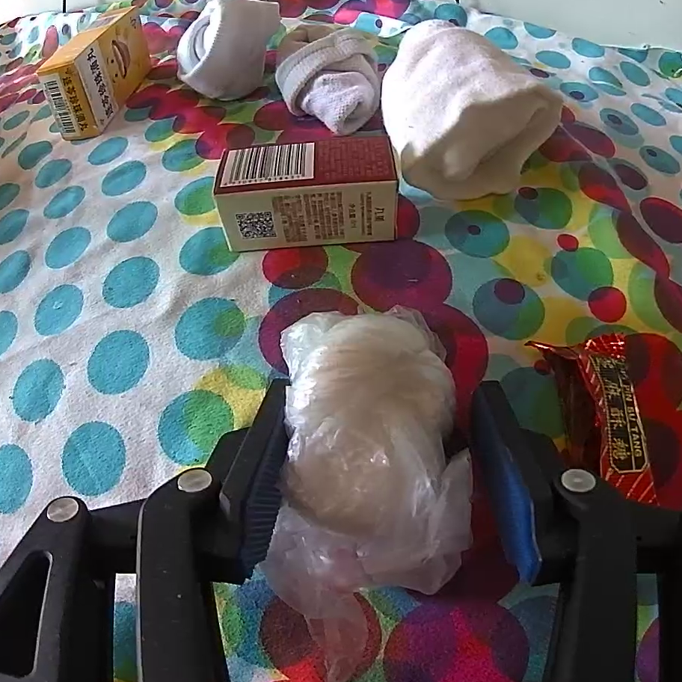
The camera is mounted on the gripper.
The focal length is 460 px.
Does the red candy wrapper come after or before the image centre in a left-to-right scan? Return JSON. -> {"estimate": "after"}
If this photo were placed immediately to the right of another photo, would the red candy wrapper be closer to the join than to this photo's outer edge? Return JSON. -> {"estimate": "no"}
